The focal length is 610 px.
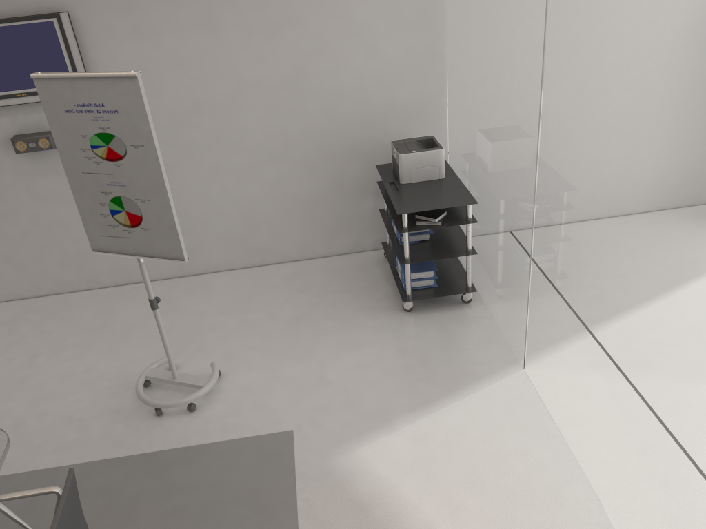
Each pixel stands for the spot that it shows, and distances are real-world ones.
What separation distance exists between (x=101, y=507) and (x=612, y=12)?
341 cm

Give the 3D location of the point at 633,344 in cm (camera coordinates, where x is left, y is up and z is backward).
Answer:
(-115, -33, -250)

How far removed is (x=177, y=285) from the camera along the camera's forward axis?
5317mm

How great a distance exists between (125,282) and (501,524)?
381 cm

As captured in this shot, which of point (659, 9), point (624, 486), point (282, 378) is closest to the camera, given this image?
point (659, 9)

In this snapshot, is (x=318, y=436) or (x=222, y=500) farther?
(x=318, y=436)

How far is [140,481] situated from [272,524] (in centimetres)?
86

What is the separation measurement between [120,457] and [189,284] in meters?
1.96

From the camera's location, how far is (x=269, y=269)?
541 centimetres

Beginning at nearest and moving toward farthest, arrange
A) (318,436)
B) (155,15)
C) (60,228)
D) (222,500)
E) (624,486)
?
(624,486), (222,500), (318,436), (155,15), (60,228)

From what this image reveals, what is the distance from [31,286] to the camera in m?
5.31

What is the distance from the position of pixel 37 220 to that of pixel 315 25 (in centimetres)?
275

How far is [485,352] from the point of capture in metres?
4.15

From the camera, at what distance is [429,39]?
471cm

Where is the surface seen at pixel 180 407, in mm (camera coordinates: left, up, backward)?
(1112, -924, -3951)

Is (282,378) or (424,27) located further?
(424,27)

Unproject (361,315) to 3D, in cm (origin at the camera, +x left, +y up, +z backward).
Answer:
(-7, -39, -467)

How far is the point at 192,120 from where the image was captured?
15.7 ft

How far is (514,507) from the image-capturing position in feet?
10.1

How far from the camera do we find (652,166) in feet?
7.19

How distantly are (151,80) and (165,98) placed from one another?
0.52ft

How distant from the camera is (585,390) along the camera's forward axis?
120 inches

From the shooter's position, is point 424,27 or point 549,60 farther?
point 424,27
